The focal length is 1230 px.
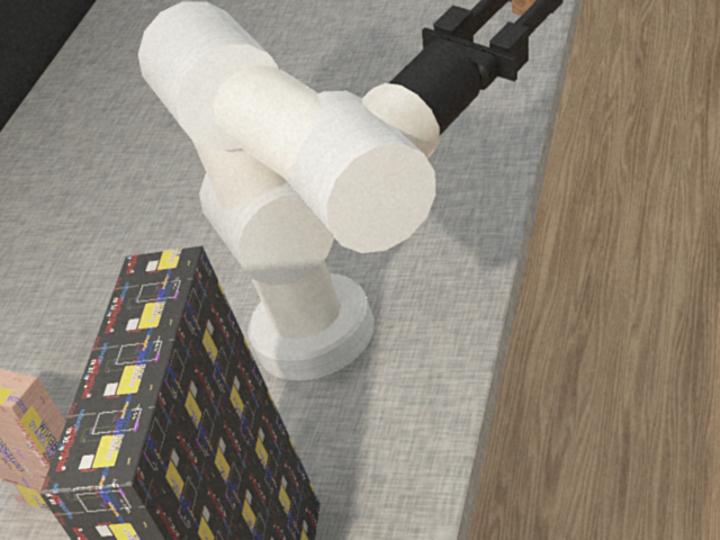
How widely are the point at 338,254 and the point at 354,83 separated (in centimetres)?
33.0

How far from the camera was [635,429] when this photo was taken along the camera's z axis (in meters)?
2.19

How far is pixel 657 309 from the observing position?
2387 mm

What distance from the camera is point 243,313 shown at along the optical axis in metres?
1.28

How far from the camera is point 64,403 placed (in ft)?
4.11

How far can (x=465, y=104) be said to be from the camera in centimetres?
101.7

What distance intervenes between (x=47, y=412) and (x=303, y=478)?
22.7 centimetres

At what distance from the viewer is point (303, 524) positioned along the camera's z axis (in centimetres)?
101.3

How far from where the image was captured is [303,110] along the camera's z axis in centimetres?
95.4

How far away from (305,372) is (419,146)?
0.987ft

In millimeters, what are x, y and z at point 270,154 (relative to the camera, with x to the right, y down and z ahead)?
(-70, -90, 966)

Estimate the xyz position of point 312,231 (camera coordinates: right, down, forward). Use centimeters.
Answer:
(-4.2, -3.4, 109.2)

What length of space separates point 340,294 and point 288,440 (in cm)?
23.9

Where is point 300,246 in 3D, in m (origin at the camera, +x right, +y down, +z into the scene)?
(-0.052, -0.020, 1.096)

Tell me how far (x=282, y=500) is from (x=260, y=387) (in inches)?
3.67

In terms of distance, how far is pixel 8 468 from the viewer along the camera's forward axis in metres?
1.12

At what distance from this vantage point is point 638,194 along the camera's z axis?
2.66 m
